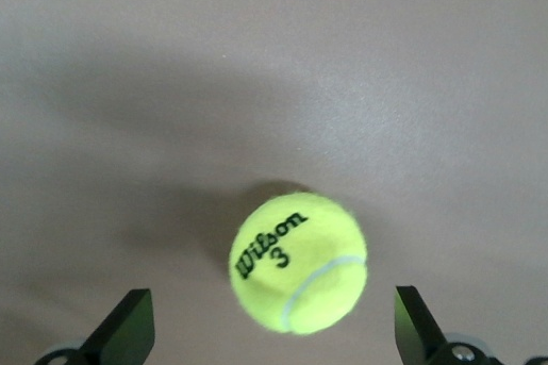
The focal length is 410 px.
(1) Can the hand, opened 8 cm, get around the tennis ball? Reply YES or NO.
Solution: YES
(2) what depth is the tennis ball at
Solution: 18 cm
